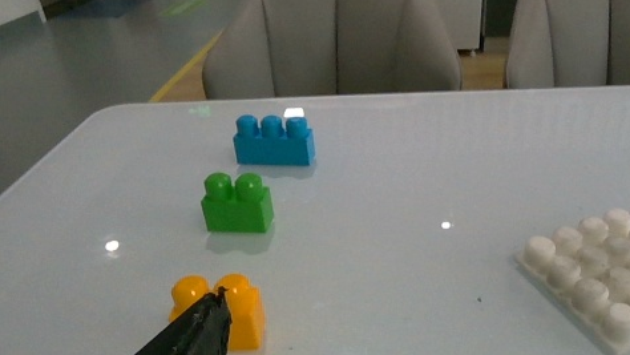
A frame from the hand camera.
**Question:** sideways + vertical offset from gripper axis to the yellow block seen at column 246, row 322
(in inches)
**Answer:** 4.4 in left / 9.0 in down

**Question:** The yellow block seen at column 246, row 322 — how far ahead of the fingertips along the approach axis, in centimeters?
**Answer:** 21.4 cm

